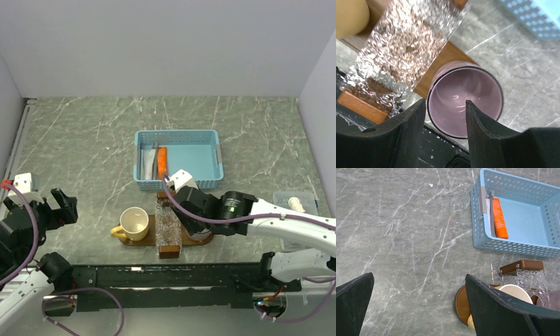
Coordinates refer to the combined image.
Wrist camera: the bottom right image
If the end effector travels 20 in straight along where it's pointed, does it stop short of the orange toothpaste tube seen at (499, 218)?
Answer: no
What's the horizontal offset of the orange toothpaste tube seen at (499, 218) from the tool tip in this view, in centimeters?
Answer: Maybe 21.7 cm right.
